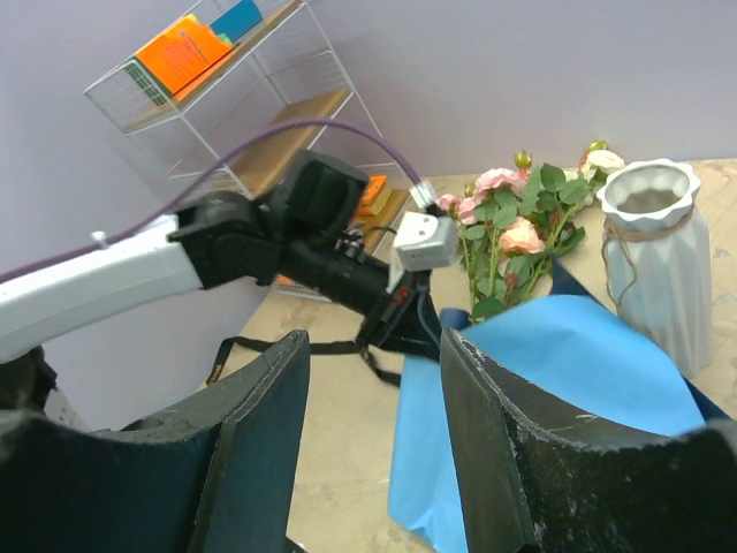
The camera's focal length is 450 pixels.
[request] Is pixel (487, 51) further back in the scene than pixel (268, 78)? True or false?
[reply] false
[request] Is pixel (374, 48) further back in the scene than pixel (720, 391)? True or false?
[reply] true
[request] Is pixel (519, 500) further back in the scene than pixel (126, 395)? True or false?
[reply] false
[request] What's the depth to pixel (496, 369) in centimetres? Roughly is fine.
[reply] 11cm
